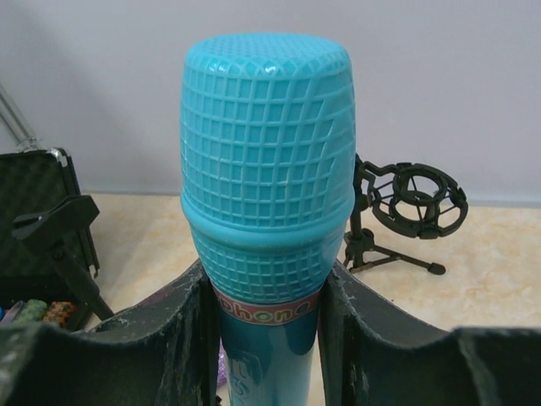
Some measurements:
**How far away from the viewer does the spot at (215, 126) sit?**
72 millimetres

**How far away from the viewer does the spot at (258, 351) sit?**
111 millimetres

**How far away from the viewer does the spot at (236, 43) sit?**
80 millimetres

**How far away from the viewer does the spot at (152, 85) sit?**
667 millimetres

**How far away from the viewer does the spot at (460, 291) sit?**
467 millimetres

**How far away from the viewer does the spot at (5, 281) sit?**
604 millimetres

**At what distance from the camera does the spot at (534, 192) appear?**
580 millimetres

